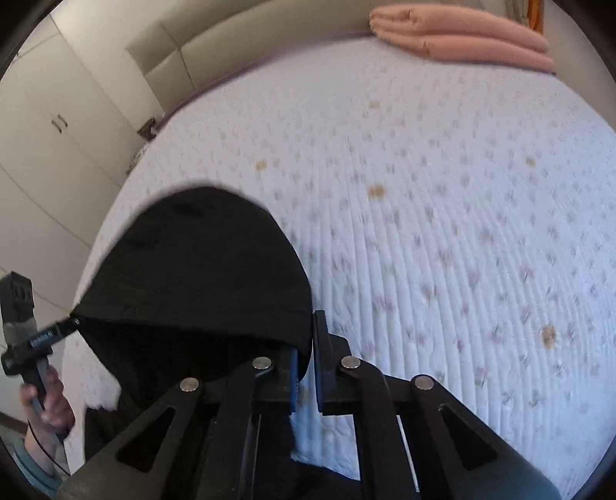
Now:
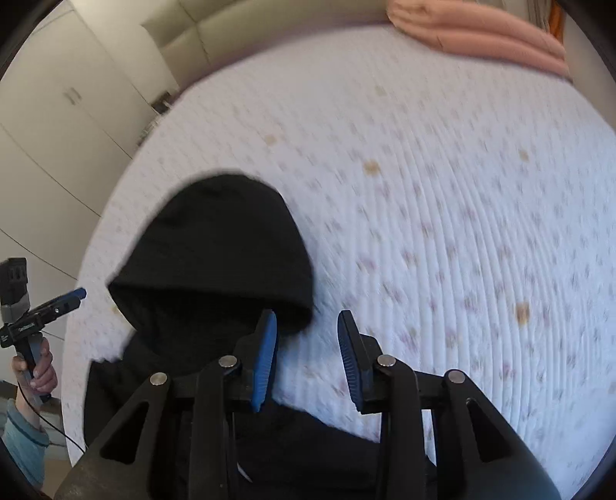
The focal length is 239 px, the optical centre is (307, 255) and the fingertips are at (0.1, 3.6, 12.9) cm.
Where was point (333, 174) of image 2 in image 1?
[335, 202]
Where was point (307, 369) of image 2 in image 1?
[325, 425]
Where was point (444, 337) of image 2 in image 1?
[473, 377]
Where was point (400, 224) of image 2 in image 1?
[416, 255]
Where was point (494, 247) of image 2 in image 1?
[516, 269]
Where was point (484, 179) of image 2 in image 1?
[496, 194]
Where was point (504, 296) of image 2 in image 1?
[530, 321]
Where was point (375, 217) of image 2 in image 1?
[387, 249]
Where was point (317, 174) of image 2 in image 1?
[317, 203]
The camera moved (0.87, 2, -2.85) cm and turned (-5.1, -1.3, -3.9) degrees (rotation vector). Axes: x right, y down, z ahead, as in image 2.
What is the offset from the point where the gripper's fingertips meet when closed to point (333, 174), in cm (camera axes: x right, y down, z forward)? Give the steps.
Match in image 1: (335, 202)
Lens distortion: too large to triangulate
Depth ≈ 27.4 cm
Right of the camera ≈ 3.2 cm
Down from the camera ≈ -9.7 cm
Offset = (right, down, depth) − fingertips = (3.2, -9.7, 27.4) − (0.1, 3.6, 12.9) = (3.1, -13.3, 14.5) cm
Between the fingers? no
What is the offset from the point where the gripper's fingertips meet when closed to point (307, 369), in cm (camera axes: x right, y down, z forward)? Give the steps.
Match in image 1: (325, 425)
Lens distortion: too large to triangulate
Depth ≈ 18.4 cm
Right of the camera ≈ 0.0 cm
Down from the camera ≈ 9.6 cm
Offset = (right, down, depth) − fingertips = (0.0, 9.6, 18.4) − (0.1, 3.6, 12.9) = (-0.1, 6.0, 5.5) cm
Between the fingers? no
